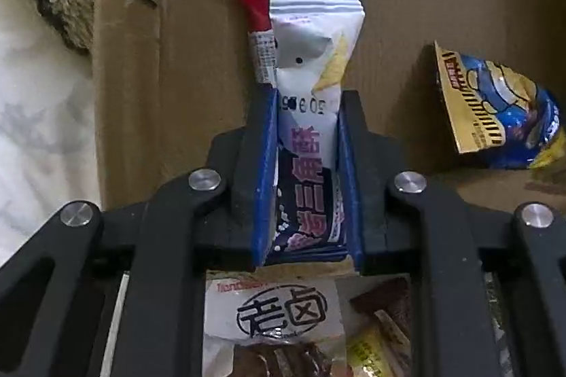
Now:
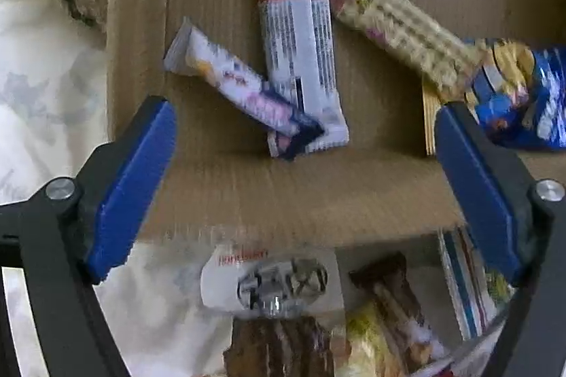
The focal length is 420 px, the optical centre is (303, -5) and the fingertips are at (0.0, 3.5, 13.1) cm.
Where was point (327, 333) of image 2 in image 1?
[328, 359]
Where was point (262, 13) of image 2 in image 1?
[253, 43]
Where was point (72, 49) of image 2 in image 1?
[67, 79]
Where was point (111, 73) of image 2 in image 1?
[100, 108]
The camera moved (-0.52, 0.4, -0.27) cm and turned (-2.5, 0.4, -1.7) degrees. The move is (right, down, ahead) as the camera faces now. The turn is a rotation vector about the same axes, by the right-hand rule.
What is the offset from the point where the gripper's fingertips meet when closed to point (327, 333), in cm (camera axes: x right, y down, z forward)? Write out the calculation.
Match in image 1: (328, 359)
Lens distortion: too large to triangulate
Depth ≈ 14.5 cm
Right of the camera ≈ 1.1 cm
Down from the camera ≈ 15.4 cm
From the fingertips = (right, down, depth) - fingertips = (1.1, 15.4, 14.5) - (0.0, 3.5, 13.1) = (1.1, 11.9, 1.4) cm
Between the fingers? no
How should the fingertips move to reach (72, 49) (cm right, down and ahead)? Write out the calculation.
Match in image 1: (67, 79)
Lens distortion: too large to triangulate
Depth ≈ 21.3 cm
Right of the camera ≈ -13.3 cm
Down from the camera ≈ 3.1 cm
From the fingertips = (right, down, depth) - fingertips = (-13.3, 3.1, 21.3) - (0.0, 3.5, 13.1) = (-13.3, -0.4, 8.2) cm
Between the fingers? no
